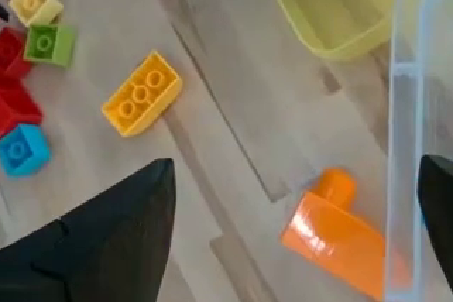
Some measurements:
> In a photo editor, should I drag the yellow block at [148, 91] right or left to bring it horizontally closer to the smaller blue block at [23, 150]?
left
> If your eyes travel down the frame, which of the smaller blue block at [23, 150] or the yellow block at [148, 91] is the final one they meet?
the smaller blue block
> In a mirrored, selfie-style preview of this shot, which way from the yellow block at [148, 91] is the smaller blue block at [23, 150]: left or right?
right
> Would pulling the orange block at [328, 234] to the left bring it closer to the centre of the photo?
yes
